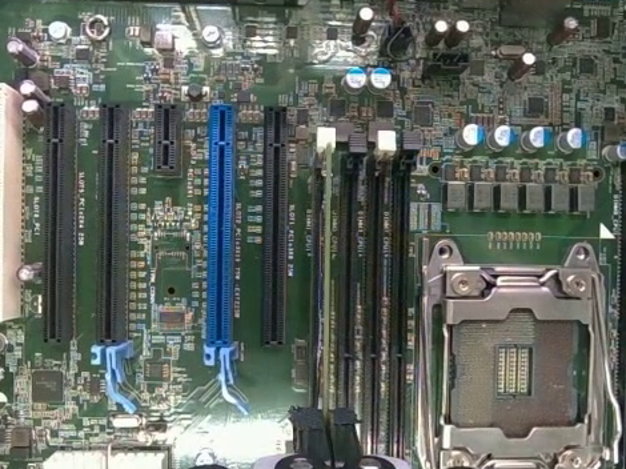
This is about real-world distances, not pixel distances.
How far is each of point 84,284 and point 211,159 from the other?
69mm

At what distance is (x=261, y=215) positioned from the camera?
205 millimetres

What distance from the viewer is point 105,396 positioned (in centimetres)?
19.9

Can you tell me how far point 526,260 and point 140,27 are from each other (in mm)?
178

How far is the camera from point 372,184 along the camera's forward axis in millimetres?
206

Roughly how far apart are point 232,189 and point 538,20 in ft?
0.446

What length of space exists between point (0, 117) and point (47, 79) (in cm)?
2.5

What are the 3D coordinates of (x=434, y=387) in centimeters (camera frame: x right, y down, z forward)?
(4.8, 6.0, 20.5)

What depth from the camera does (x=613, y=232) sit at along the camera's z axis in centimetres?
21.4

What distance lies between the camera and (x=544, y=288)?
0.205 metres

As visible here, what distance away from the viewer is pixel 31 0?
203mm

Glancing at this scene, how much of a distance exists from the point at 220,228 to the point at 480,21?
132mm

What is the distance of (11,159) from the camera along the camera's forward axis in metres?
0.193

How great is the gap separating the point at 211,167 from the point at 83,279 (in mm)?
66

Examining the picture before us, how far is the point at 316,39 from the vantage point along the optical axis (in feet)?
0.688

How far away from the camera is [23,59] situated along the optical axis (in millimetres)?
196

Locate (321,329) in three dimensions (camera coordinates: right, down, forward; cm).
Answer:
(0.3, 3.7, 20.1)

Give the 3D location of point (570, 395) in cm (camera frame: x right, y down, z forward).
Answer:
(10.3, 6.4, 20.7)
